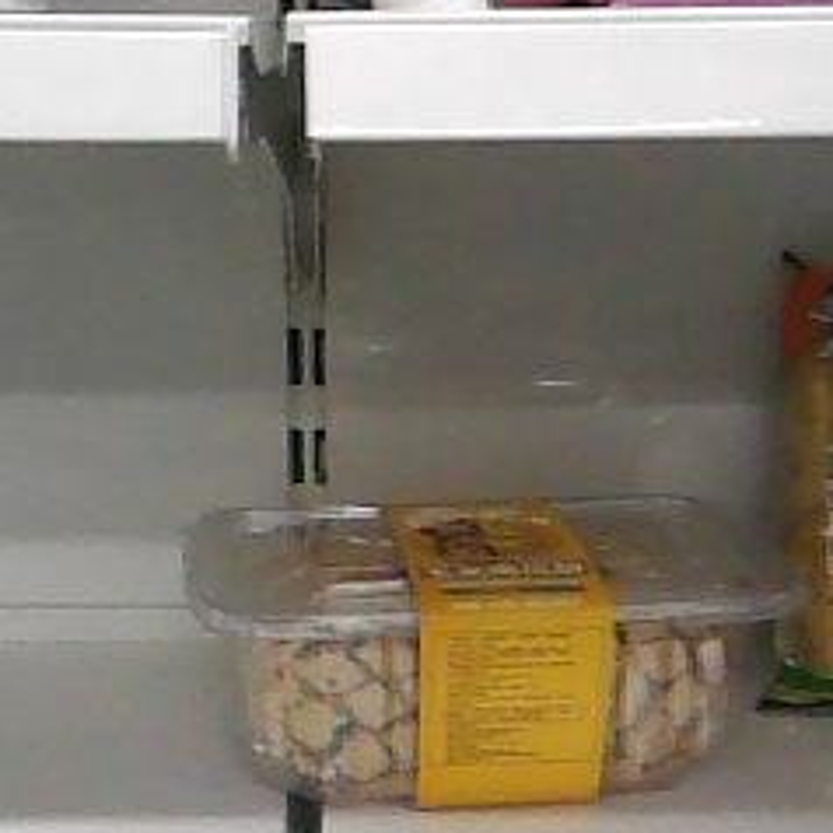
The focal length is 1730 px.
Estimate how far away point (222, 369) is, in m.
0.817
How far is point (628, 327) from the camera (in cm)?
80.9
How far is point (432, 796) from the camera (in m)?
0.665
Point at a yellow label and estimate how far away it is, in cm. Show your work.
Position in the image: (512, 600)
Edges: (421, 656), (614, 646)
Apparent span = sqrt((614 - 421)^2 + (656 - 646)^2) = 193 px
True span: about 7.1 cm
Depth = focal length * true span / apparent span = 1730 * 7.1 / 193 = 63.6 cm
